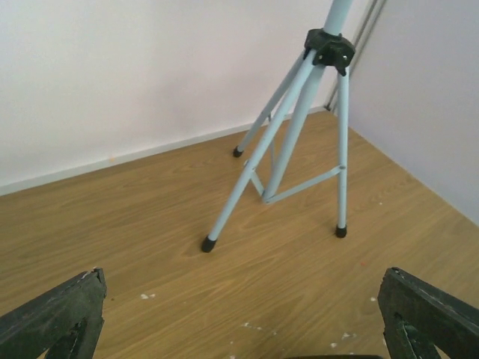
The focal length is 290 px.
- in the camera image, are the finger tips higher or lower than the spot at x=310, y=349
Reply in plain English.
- In the camera image, the finger tips appear higher than the spot at x=310, y=349.
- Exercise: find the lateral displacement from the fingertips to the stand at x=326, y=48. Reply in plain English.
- Centering the tool tip on the stand at x=326, y=48 calls for a sideways translation of 4 in right.
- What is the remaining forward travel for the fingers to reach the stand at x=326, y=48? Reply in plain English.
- For the fingertips to be even with the stand at x=326, y=48, the arm must advance 11 in.
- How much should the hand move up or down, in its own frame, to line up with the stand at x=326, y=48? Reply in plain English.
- The up/down offset of the stand at x=326, y=48 from the tool axis, in the gripper's own frame, is 3 in up.
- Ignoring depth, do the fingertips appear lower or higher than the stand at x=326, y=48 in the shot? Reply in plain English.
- In the shot, the fingertips appear lower than the stand at x=326, y=48.
